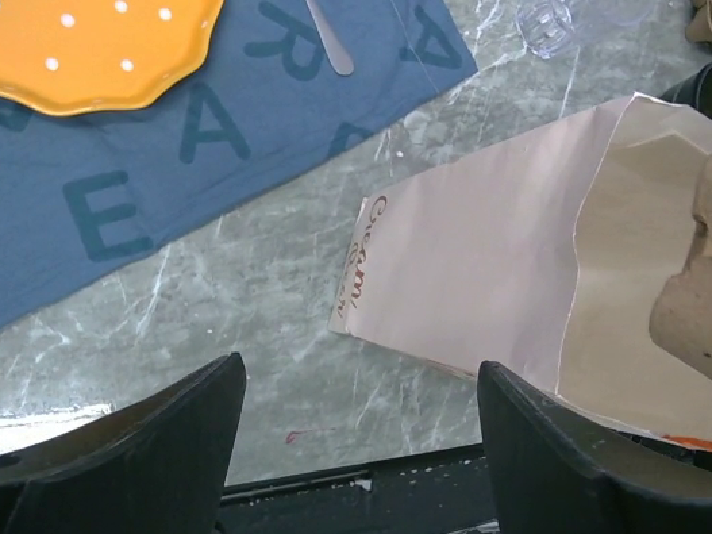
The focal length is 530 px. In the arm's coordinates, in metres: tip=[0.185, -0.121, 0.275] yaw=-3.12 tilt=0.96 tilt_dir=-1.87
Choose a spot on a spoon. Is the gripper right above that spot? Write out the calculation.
Spoon: pixel (338, 56)
Going straight down, the gripper lands at: (229, 331)
Offset right in the image ≈ 0.079 m
Offset up in the image ≈ 0.217 m
Image right, in the arm's axes = (cos(yaw), sin(yaw)) = (cos(-3.12), sin(-3.12)) = (-1.000, -0.022)
Image up, in the arm's axes = (-sin(yaw), cos(yaw)) = (0.022, -1.000)
Move = offset right * image right + offset up * image up = 0.079 * (-1.000, -0.022) + 0.217 * (0.022, -1.000) = (-0.074, -0.219) m
Goal = tip + move = (0.185, -0.121) + (-0.074, -0.219) = (0.111, -0.340) m
Length of the move = sqrt((-0.074)^2 + (-0.219)^2) = 0.231 m
Lined up (within 0.02 m)? 0.231 >= 0.02, so no
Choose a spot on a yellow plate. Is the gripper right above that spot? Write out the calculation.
Yellow plate: pixel (65, 46)
Going straight down, the gripper lands at: (229, 331)
Offset right in the image ≈ -0.108 m
Offset up in the image ≈ 0.185 m
Image right, in the arm's axes = (cos(yaw), sin(yaw)) = (cos(-3.12), sin(-3.12)) = (-1.000, -0.022)
Image up, in the arm's axes = (-sin(yaw), cos(yaw)) = (0.022, -1.000)
Move = offset right * image right + offset up * image up = -0.108 * (-1.000, -0.022) + 0.185 * (0.022, -1.000) = (0.112, -0.183) m
Goal = tip + move = (0.185, -0.121) + (0.112, -0.183) = (0.297, -0.304) m
Length of the move = sqrt(0.112^2 + (-0.183)^2) = 0.215 m
Lined up (within 0.02 m)? 0.215 >= 0.02, so no
